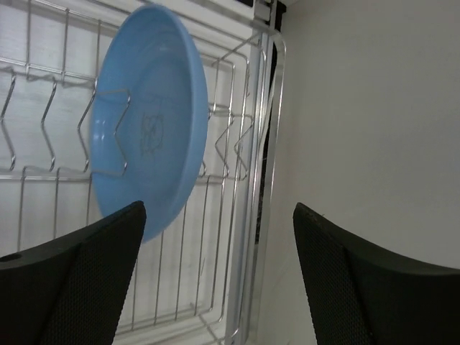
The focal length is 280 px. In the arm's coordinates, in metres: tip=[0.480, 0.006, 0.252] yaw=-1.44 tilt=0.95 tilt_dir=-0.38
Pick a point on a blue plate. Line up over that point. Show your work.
Blue plate: at (144, 122)
Where the gripper would land: (175, 193)
Offset right in the image ~ 0.004 m
Offset up in the image ~ 0.054 m
Image right, in the arm's axes = (cos(yaw), sin(yaw)) = (cos(-1.44), sin(-1.44)) = (0.130, -0.991)
Image up, in the arm's axes = (-sin(yaw), cos(yaw)) = (0.991, 0.130)
Move = offset right * image right + offset up * image up = 0.004 * (0.130, -0.991) + 0.054 * (0.991, 0.130) = (0.054, 0.003) m
Target = tip + move = (0.480, 0.006) + (0.054, 0.003) = (0.534, 0.009) m
Distance to move = sqrt(0.054**2 + 0.003**2) = 0.054 m
Lined up before the move (within 0.02 m)? 0.054 >= 0.02, so no
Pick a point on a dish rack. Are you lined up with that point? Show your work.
Dish rack: at (244, 135)
Where the gripper would land: (175, 193)
Offset right in the image ~ 0.198 m
Offset up in the image ~ 0.052 m
Image right, in the arm's axes = (cos(yaw), sin(yaw)) = (cos(-1.44), sin(-1.44)) = (0.130, -0.991)
Image up, in the arm's axes = (-sin(yaw), cos(yaw)) = (0.991, 0.130)
Move = offset right * image right + offset up * image up = 0.198 * (0.130, -0.991) + 0.052 * (0.991, 0.130) = (0.077, -0.189) m
Target = tip + move = (0.480, 0.006) + (0.077, -0.189) = (0.557, -0.183) m
Distance to move = sqrt(0.077**2 + (-0.189)**2) = 0.204 m
Lined up (within 0.02 m)? 0.204 >= 0.02, so no
